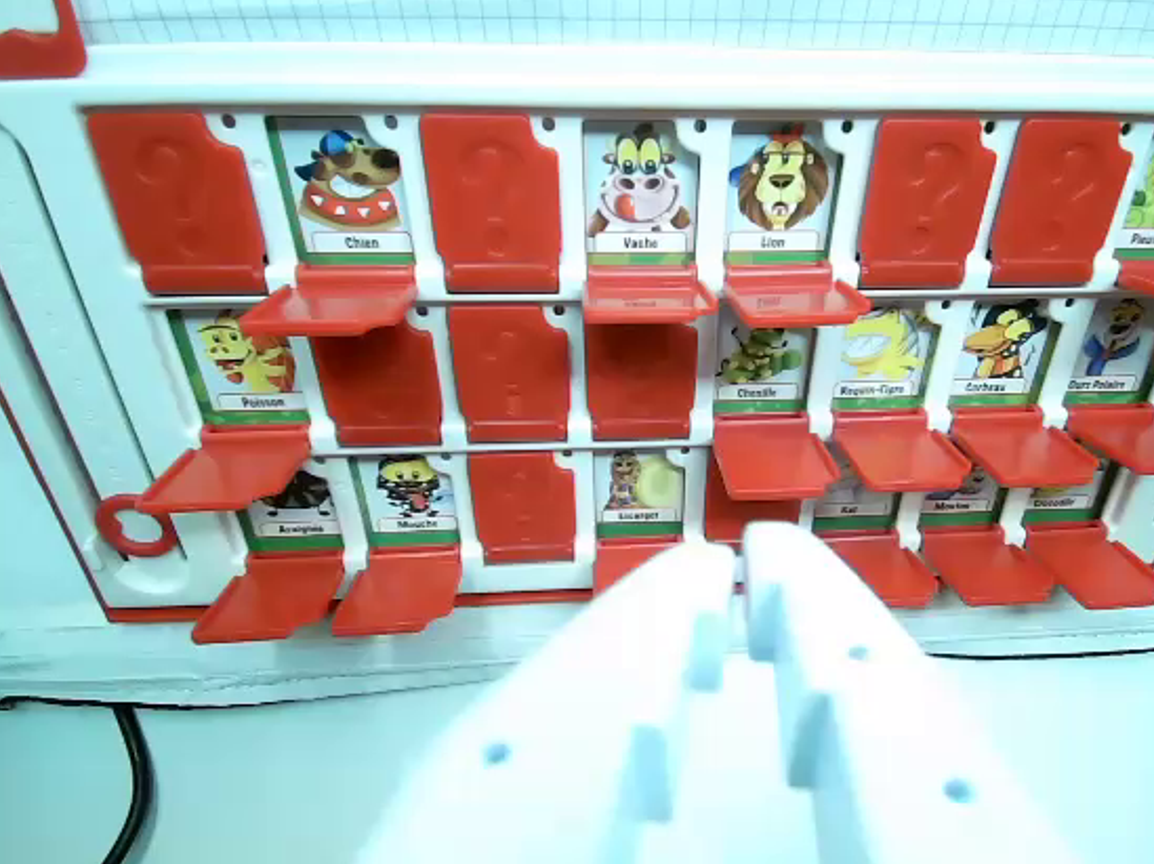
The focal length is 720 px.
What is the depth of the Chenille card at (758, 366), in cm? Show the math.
Real size ~ 2.3 cm
Opposite edges: (720, 364), (806, 369)
Size in pixels = sqrt((806 - 720)**2 + (369 - 364)**2) = 86 px
Distance = focal length * real size / size in pixels = 720 * 2.3 / 86 = 19.3 cm
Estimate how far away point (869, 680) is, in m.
0.072
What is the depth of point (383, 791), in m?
0.220
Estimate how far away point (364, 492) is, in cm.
20.2
